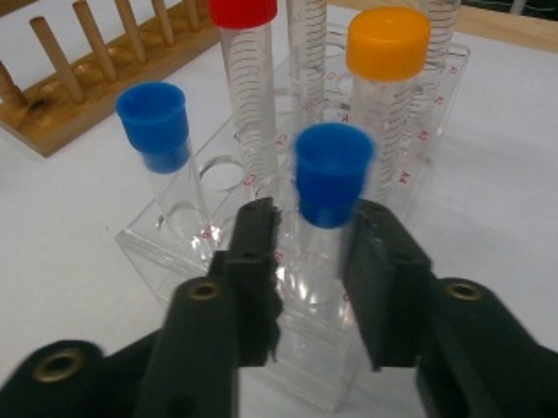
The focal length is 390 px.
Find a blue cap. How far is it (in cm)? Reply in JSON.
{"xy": [150, 108], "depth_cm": 9.2}
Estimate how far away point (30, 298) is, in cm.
19.6
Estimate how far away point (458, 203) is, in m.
0.211
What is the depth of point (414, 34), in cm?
9.4
